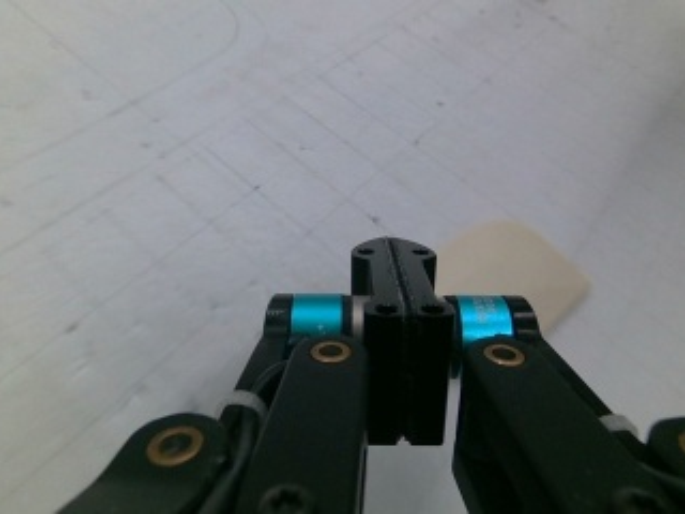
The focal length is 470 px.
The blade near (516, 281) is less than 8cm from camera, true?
no
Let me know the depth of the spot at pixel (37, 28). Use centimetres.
The depth is 17.7cm.
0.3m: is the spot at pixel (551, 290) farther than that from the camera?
no
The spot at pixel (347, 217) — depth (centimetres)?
Its depth is about 15.6cm.
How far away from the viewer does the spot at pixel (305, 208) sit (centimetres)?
Roughly 15.4cm from the viewpoint.
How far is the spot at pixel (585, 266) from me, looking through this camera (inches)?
It's roughly 6.4in from the lens.
